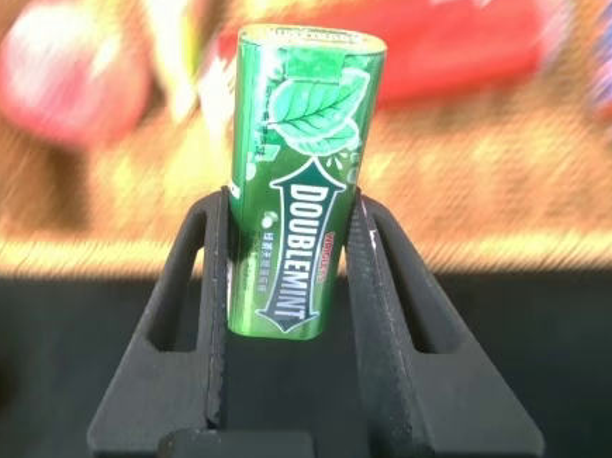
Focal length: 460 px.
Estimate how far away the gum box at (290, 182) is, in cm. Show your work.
Physical span ≈ 3.0 cm
Endpoints: (232, 177), (357, 189)
Apparent span = √((357 - 232)² + (189 - 177)²) = 126 px
Depth = focal length · physical span / apparent span = 460 · 3.0 / 126 = 11.0 cm
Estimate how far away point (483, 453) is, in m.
0.065
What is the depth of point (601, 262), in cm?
23.7
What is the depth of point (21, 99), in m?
0.209
